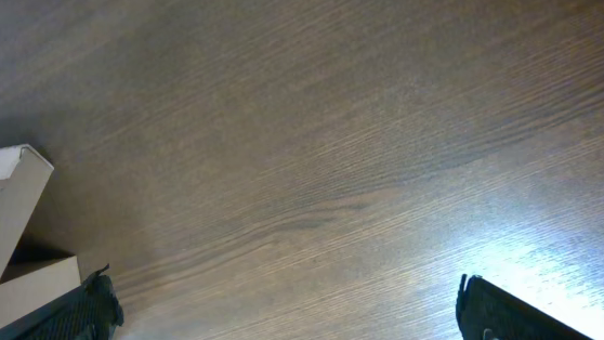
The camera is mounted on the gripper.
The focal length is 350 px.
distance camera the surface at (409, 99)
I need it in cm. Roughly 34.7 centimeters from the viewpoint.
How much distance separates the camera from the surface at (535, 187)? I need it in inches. It's 13.3 inches away.
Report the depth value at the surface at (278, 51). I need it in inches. The surface at (278, 51) sits about 14.1 inches away.
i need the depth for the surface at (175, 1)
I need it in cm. It's 36.8 centimeters away.
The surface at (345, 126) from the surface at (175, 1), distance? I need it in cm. My estimate is 22.6 centimeters.
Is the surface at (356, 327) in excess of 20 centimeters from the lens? yep
